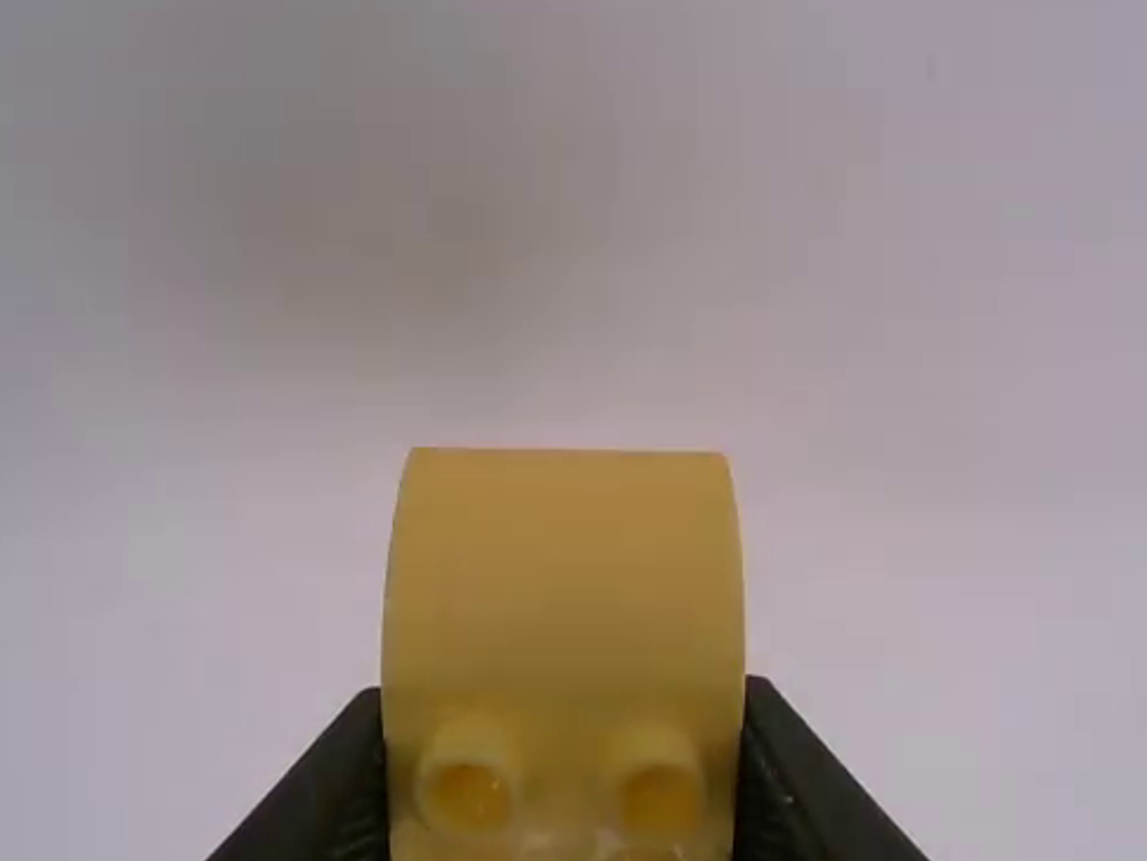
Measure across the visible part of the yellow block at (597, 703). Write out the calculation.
Actual size ≈ 3.2 cm
Endpoints: (384, 703), (741, 703)
Apparent size = 741 - 384 = 357 px
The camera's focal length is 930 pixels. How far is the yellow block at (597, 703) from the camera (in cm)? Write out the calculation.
Distance = focal length · actual size / apparent size = 930 · 3.2 / 357 = 8.3 cm
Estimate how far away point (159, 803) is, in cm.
18.1
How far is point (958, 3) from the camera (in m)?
0.154
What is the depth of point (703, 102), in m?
0.150
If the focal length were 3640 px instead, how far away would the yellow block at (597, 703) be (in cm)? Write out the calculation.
Distance = focal length · actual size / apparent size = 3640 · 3.2 / 357 = 32.6 cm
